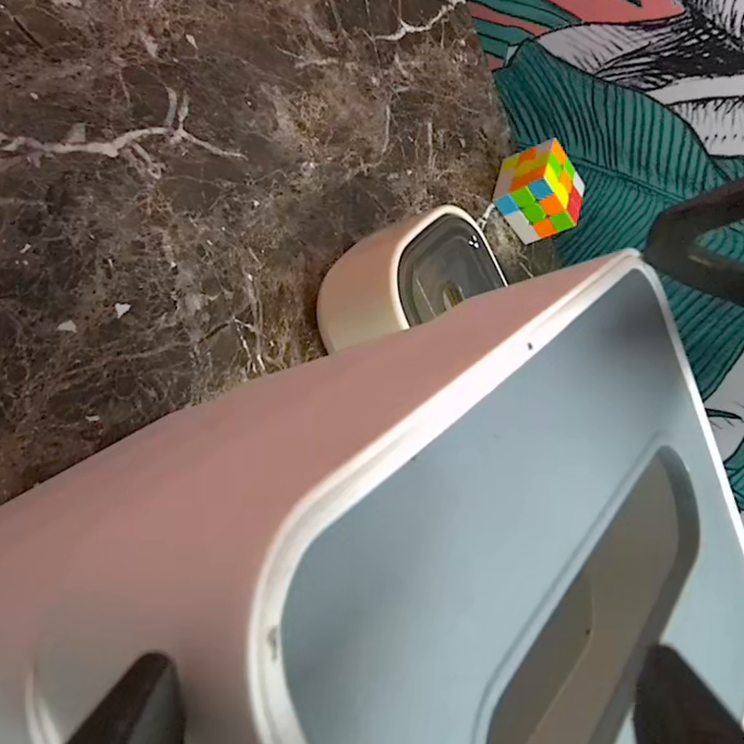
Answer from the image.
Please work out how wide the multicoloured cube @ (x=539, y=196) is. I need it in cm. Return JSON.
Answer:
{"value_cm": 7.3}
